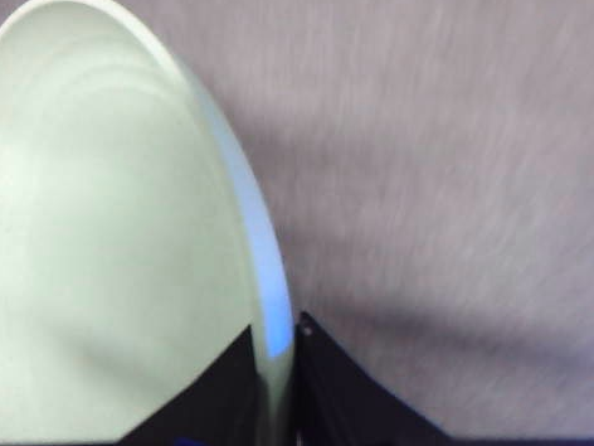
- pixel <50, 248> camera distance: 207 mm
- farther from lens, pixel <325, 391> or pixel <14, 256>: pixel <14, 256>
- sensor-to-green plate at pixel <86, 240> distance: 195 mm
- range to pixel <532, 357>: 199 mm
